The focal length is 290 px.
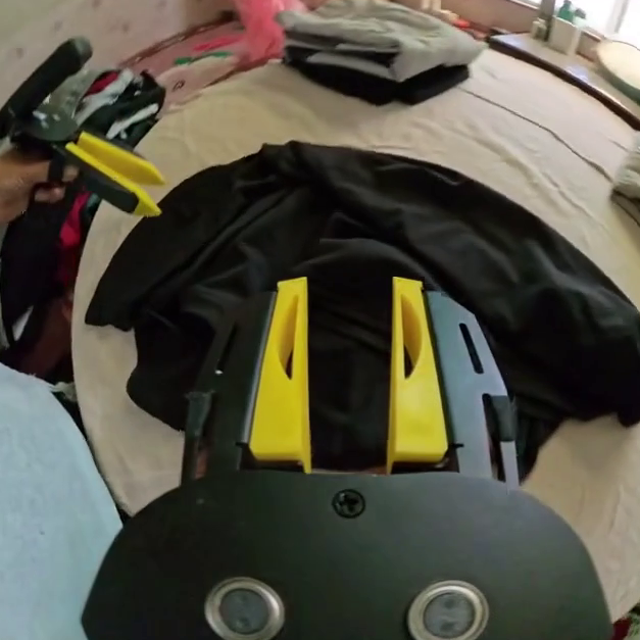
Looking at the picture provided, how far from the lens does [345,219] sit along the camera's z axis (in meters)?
0.290

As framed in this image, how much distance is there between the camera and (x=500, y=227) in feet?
0.885

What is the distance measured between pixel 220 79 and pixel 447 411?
30.76 inches

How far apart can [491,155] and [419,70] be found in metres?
0.200

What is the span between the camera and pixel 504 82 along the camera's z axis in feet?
1.462

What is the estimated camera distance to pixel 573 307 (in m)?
0.192

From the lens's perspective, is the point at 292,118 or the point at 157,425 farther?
the point at 292,118

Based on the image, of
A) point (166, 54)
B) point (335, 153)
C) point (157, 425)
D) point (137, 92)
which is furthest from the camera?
point (166, 54)

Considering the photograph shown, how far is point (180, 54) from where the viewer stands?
1020 millimetres

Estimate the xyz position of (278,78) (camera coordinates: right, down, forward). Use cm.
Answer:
(-10.2, -50.8, 46.9)

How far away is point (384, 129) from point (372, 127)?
0.020m

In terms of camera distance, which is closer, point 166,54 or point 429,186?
point 429,186

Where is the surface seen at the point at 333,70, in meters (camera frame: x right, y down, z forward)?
(0.015, -0.464, 0.408)

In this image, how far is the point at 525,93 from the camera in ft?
1.389

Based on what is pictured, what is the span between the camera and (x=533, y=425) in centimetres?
20.2

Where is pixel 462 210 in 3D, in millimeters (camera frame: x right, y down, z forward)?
(163, -122, 284)

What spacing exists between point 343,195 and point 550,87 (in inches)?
31.72

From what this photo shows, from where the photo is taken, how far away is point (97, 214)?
360mm

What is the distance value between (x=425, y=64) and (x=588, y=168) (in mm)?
354

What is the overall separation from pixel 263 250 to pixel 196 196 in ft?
0.432

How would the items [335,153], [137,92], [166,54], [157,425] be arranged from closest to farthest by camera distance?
[157,425] < [335,153] < [137,92] < [166,54]

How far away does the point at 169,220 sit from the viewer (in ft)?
1.010

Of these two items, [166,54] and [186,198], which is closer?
[186,198]
